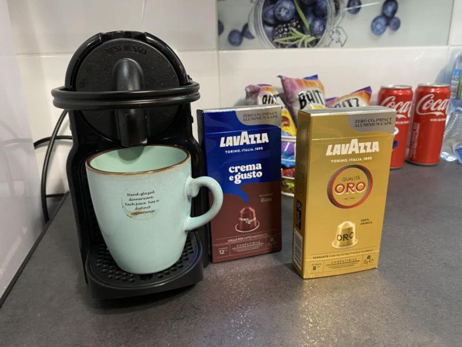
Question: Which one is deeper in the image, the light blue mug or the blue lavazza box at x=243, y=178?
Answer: The blue lavazza box

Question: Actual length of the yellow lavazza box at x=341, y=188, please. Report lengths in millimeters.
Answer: Approximately 144 millimeters

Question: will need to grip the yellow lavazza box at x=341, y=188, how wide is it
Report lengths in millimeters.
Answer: Approximately 78 millimeters

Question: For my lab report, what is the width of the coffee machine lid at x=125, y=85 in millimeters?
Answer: Approximately 115 millimeters

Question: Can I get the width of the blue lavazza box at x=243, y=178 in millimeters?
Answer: Approximately 67 millimeters

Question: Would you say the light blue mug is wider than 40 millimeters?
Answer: Yes

